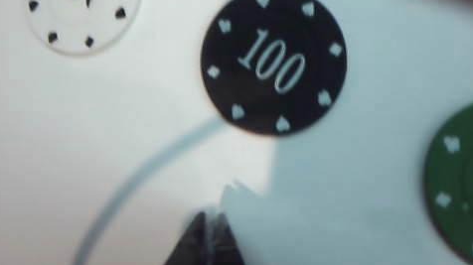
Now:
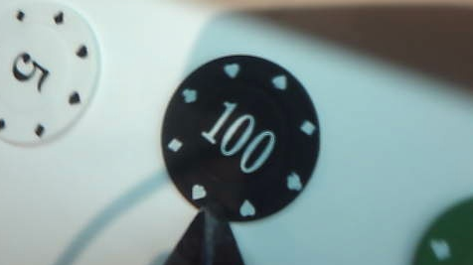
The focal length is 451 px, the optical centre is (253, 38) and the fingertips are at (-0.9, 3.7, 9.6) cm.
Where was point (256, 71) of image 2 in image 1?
[286, 1]
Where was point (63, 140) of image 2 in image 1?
[110, 51]
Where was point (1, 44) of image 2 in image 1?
out of view
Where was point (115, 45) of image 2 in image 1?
out of view
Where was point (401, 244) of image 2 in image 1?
[416, 143]
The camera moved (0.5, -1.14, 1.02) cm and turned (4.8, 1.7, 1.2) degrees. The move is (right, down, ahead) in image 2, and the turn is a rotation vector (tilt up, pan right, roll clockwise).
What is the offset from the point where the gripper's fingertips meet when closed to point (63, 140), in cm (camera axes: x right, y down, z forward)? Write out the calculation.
Same point in image 1: (110, 51)
Lens distortion: small
With the camera's turn undone = (110, 51) rotated by (-4.8, -1.7, -1.2) degrees = (95, 93)
Parallax in y = 93 - 140 = -47 px
Pixels from centre = 93 - 38 = 55 px
Depth = (focal length * move down - pixels from centre * move ahead) / parallax = (451 * (-1.14) - 55 * 1.02) / (-47) = (-514.14 - 56.1) / (-47) = -570.24 / (-47) = 12.1 cm
Right of the camera = (x - centre x) * depth / focal length = (63 - 253) * 12.1 / 451 = -5.1 cm
Down from the camera = (y - centre y) * depth / focal length = (140 - 38) * 12.1 / 451 = 2.7 cm
From the fingertips = (right, down, depth) - fingertips = (-5.1, 2.7, 12.1) - (-0.9, 3.7, 9.6) = (-4.2, -1.0, 2.5) cm
Is that point where the fingertips would close? no
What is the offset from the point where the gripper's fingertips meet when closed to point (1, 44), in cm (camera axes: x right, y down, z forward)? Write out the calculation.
Same point in image 1: out of view, so can't triangulate
Depth ~ 12.9 cm
Right of the camera = (x - centre x) * depth / focal length = (1 - 253) * 12.9 / 451 = -7.2 cm
Down from the camera = (y - centre y) * depth / focal length = (44 - 38) * 12.9 / 451 = 0.2 cm
From the fingertips = (right, down, depth) - fingertips = (-7.2, 0.2, 12.9) - (-0.9, 3.7, 9.6) = (-6.3, -3.5, 3.3) cm
Is that point where the fingertips would close? no
